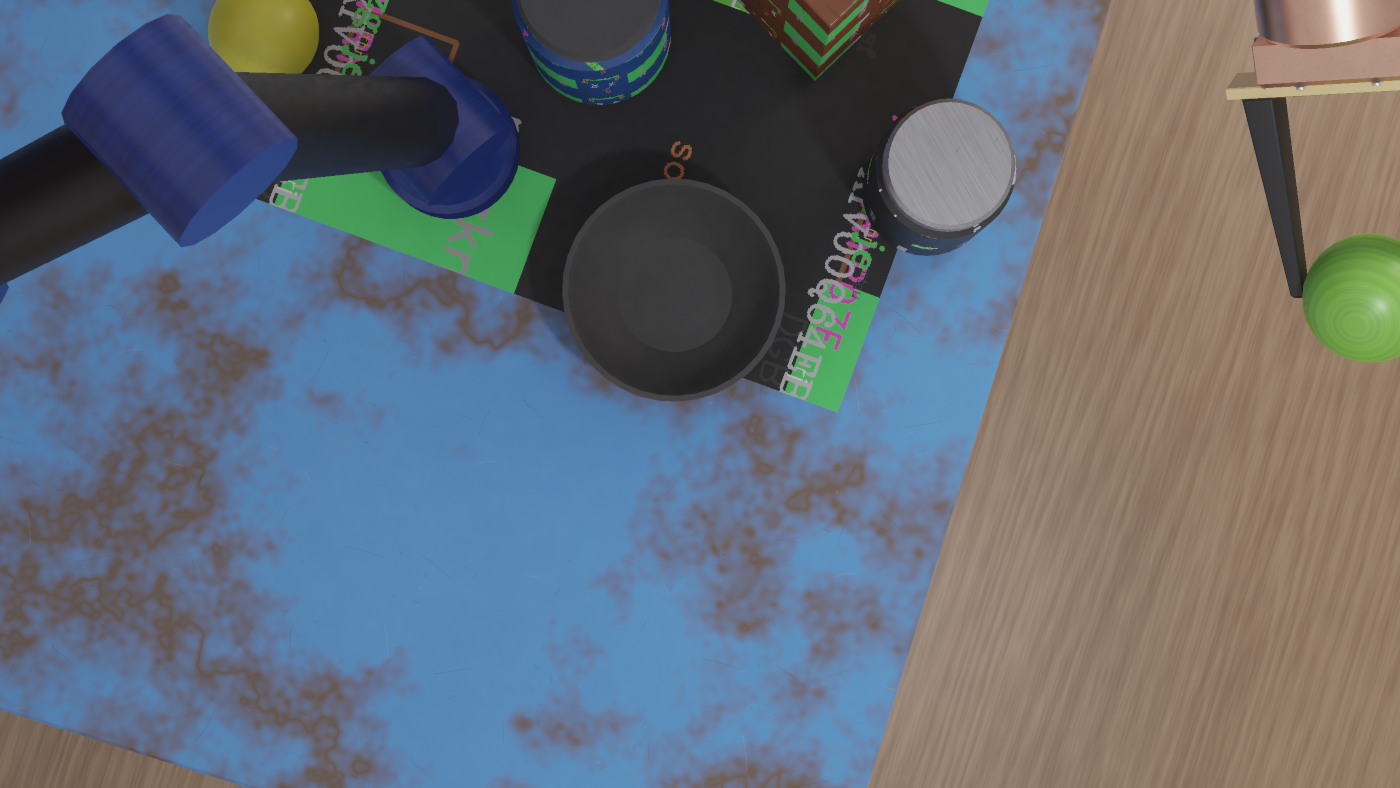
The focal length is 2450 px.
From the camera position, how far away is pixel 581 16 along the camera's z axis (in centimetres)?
115.7

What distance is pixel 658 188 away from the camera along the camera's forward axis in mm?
1257

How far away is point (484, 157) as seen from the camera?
3.902ft

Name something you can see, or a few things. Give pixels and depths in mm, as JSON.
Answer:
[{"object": "ball", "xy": [264, 34], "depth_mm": 1240}]

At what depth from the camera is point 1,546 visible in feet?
4.230

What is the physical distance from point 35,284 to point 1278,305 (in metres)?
1.119

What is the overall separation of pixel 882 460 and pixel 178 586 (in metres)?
0.376

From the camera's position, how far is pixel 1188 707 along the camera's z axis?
6.668ft

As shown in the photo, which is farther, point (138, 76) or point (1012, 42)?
point (1012, 42)

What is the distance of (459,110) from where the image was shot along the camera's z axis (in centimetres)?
115.6

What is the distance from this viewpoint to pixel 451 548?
128.9 cm

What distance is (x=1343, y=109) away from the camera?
2045 mm

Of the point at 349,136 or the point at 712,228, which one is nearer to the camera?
the point at 349,136

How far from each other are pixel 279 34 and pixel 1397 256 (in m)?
0.559

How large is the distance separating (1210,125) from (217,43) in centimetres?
104.2

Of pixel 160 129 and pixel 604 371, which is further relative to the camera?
pixel 604 371

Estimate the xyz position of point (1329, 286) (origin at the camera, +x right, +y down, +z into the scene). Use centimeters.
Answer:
(29.1, -5.0, 113.5)

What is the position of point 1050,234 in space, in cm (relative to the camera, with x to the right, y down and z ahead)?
(29.2, -13.3, 204.3)
